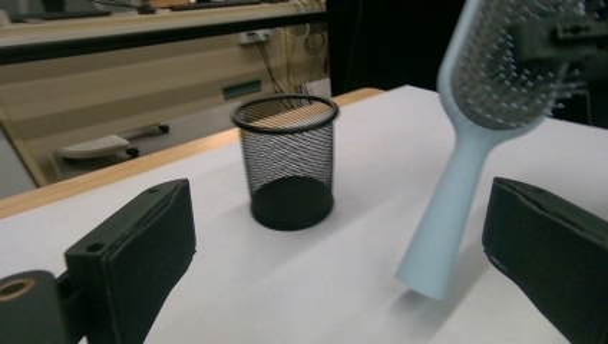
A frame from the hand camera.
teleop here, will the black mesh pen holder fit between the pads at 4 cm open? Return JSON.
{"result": false}
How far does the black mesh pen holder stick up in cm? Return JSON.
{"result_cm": 9.7}
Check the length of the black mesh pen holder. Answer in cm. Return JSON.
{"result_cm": 12.4}
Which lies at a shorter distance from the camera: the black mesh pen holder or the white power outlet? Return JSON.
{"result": "black mesh pen holder"}
